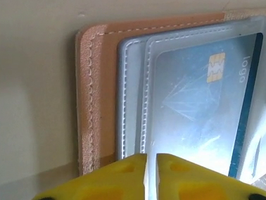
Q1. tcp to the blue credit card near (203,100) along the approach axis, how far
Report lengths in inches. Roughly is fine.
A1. 1 in

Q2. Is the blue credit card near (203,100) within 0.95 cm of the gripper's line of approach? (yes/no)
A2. no

